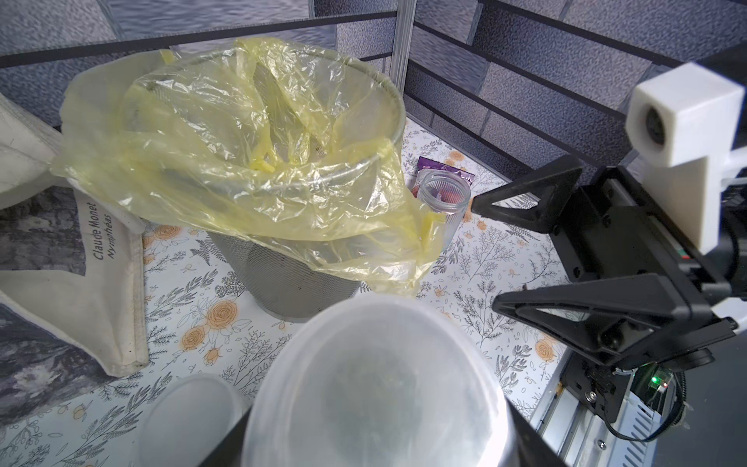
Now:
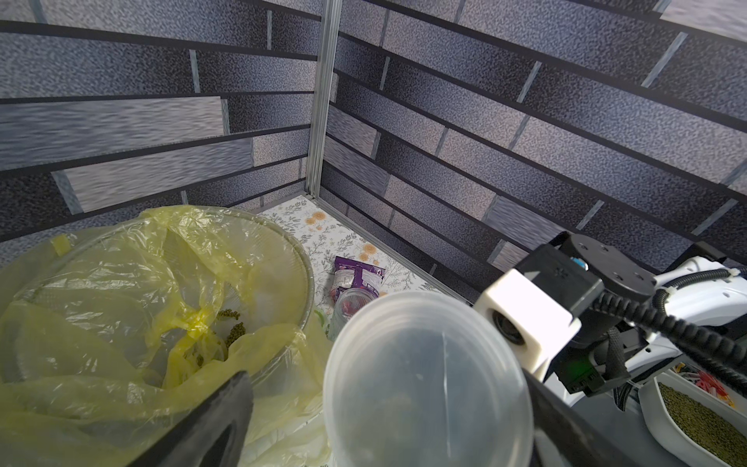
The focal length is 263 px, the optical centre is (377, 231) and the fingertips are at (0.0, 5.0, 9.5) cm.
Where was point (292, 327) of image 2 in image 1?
[383, 137]
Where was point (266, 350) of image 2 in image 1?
[354, 153]
